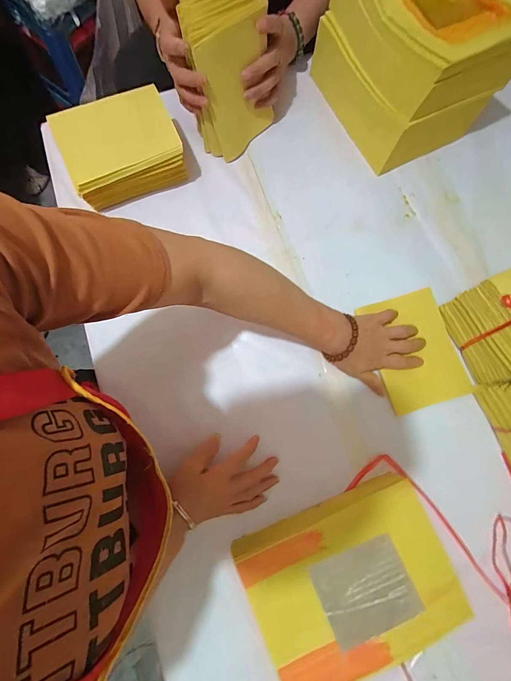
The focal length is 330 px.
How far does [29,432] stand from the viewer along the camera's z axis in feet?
0.561

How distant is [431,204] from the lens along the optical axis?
1.785ft

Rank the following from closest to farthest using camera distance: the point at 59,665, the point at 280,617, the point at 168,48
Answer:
the point at 59,665 < the point at 280,617 < the point at 168,48

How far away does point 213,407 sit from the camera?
472 mm

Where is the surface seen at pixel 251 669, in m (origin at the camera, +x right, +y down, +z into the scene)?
(-0.007, 0.391, 0.400)

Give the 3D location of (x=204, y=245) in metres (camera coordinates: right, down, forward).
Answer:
(-0.048, -0.087, 0.298)

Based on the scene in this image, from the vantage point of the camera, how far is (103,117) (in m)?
0.486

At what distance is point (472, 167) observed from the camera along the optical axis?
53.8cm

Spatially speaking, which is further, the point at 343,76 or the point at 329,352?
the point at 343,76

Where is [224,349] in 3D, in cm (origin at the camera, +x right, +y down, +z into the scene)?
(-4.7, 1.2, 47.8)

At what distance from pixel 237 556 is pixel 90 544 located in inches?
10.07

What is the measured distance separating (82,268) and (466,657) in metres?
0.595

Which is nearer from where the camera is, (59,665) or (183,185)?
(59,665)

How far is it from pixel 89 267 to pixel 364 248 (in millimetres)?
427

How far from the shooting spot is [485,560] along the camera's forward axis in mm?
463

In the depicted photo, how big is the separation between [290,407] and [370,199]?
0.350 m

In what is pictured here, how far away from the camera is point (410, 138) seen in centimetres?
51.0

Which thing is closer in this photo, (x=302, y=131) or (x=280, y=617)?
(x=280, y=617)

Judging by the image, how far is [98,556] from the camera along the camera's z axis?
19.6cm

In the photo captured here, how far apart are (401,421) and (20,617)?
17.71 inches

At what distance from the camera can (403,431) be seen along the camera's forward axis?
473 millimetres

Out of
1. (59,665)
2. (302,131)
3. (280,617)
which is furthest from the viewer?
(302,131)

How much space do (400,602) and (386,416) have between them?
21.2cm
